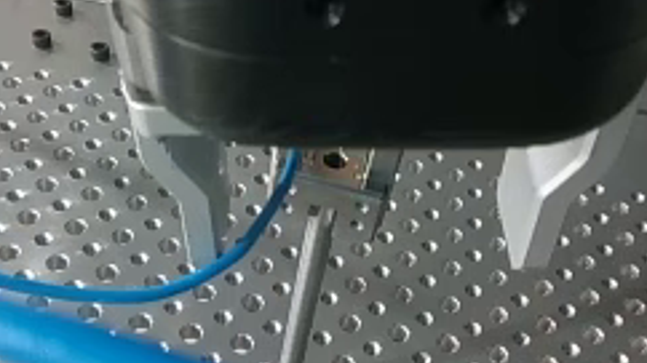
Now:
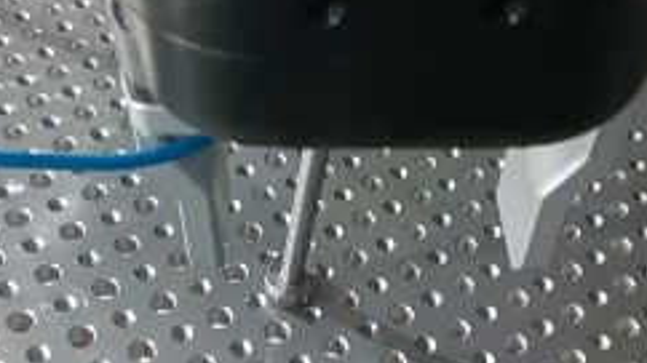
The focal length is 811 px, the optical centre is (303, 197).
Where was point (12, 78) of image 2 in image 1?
[2, 194]
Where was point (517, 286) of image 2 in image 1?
out of view
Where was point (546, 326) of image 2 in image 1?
out of view
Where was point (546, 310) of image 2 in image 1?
out of view
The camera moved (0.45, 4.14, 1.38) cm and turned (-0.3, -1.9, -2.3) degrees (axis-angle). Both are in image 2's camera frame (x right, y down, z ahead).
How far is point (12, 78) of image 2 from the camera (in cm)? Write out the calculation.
Match in image 1: (2, 194)
Lens distortion: small
Corrected for the turn = (2, 194) rotated by (0.3, 1.9, 2.3) degrees = (33, 178)
Shift in y = 178 - 78 = 100 px
Pixels from centre = 178 - 197 = -19 px
Depth = (focal length * move down - pixels from centre * move ahead) / shift = (811 * 4.14 - (-19) * 1.38) / 100 = (3357.54 - (-26.22)) / 100 = 3383.76 / 100 = 33.8 cm
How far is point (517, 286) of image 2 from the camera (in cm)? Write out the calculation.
Match in image 1: out of view, so can't triangulate
Estimated depth ~ 29.8 cm
